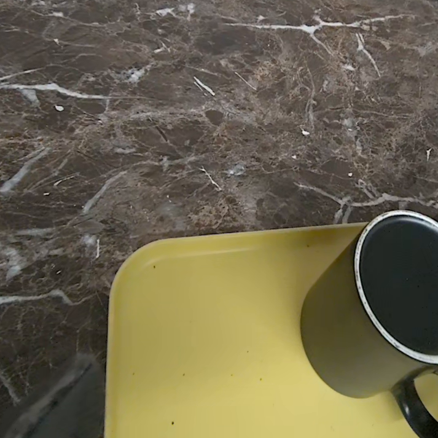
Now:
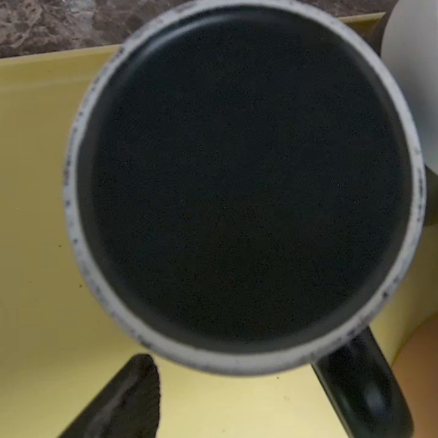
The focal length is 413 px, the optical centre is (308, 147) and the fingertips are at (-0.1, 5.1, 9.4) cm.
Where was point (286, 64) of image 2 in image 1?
[422, 241]
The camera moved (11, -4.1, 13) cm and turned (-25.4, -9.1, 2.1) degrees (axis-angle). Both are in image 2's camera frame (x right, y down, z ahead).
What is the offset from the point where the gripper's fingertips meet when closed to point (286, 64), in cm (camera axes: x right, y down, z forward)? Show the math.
Match in image 1: (422, 241)
Lens distortion: small
With the camera's turn undone = (422, 241) rotated by (25.4, 9.1, -2.1) degrees = (498, 49)
Parallax in x = 498 − 286 = 212 px
Pixels from centre = 498 − 308 = 190 px
Depth = (focal length × move right − pixels from centre × move ahead) ÷ parallax = (413 × 11 − 190 × 13) ÷ 212 = (4543 − 2470) ÷ 212 = 2073 ÷ 212 = 9.8 cm
Right of the camera ≈ -0.5 cm
Down from the camera ≈ -1.8 cm
From the fingertips = (right, down, depth) − fingertips = (-0.5, -1.8, 9.8) − (-0.1, 5.1, 9.4) = (-0.4, -6.9, 0.4) cm
Would closing now pinch that exact spot? no
